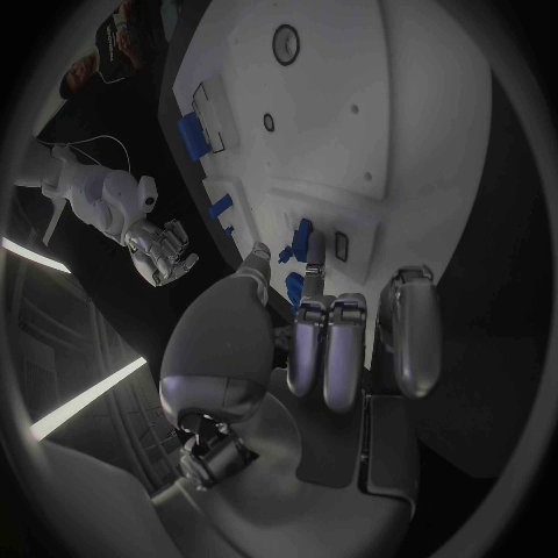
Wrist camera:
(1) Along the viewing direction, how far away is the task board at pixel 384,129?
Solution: 5.3 centimeters
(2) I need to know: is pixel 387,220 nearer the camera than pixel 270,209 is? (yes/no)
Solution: yes
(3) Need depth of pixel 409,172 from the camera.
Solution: 5.9 centimeters
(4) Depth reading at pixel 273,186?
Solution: 15.3 centimeters
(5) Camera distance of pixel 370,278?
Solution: 12.3 centimeters
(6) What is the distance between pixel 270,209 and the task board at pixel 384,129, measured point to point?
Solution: 13.1 centimeters
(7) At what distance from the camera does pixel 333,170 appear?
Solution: 8.8 centimeters
